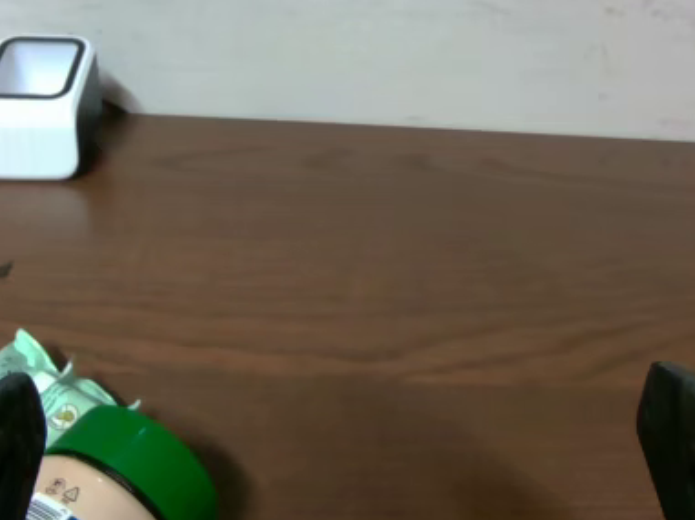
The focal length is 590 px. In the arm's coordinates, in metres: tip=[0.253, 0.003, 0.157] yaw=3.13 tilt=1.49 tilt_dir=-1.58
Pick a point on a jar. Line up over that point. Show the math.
Jar: pixel (123, 480)
Where the gripper would land: below the picture
Offset right in the picture: about -0.066 m
Offset up in the picture: about 0.060 m
Picture right, in the arm's axes = (cos(yaw), sin(yaw)) = (cos(3.13), sin(3.13)) = (-1.000, 0.012)
Picture up, in the arm's axes = (-sin(yaw), cos(yaw)) = (-0.012, -1.000)
Move = offset right * picture right + offset up * picture up = -0.066 * (-1.000, 0.012) + 0.060 * (-0.012, -1.000) = (0.065, -0.061) m
New position = tip + move = (0.253, 0.003) + (0.065, -0.061) = (0.318, -0.058) m
Length of the move = sqrt(0.065^2 + (-0.061)^2) = 0.089 m
Lined up before the move (within 0.02 m)? 0.089 >= 0.02, so no
